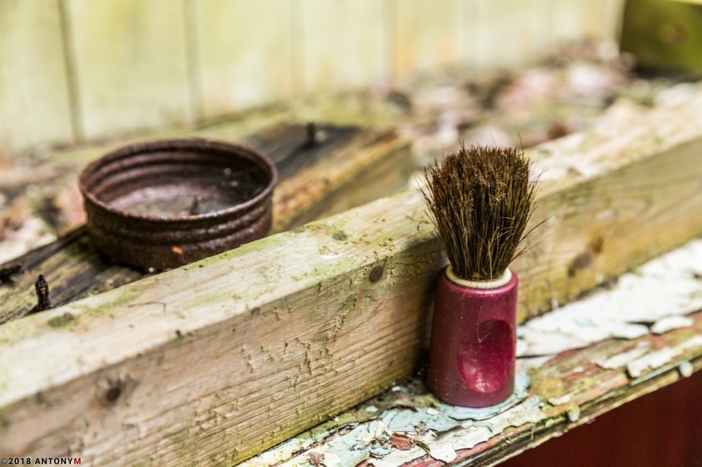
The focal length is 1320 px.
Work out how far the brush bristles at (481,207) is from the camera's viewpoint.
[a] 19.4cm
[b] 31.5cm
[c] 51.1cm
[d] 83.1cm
[c] 51.1cm
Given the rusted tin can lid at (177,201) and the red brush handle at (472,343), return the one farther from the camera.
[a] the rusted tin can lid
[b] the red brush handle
[a] the rusted tin can lid
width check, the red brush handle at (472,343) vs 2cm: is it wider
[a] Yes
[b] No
[a] Yes
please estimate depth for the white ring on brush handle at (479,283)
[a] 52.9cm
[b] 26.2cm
[a] 52.9cm
